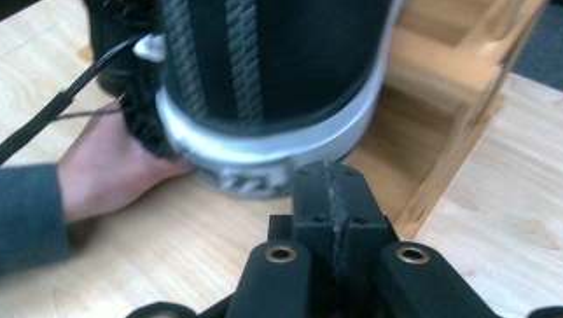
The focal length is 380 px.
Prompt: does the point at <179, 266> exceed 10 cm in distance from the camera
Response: Yes

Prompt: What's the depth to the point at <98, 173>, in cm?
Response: Maybe 29.3 cm.

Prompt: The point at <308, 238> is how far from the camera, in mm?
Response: Estimated at 81 mm.

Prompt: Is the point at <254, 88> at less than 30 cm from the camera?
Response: Yes

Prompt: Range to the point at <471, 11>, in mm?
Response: Depth: 198 mm.

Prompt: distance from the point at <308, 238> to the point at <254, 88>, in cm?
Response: Roughly 6.9 cm in a straight line.

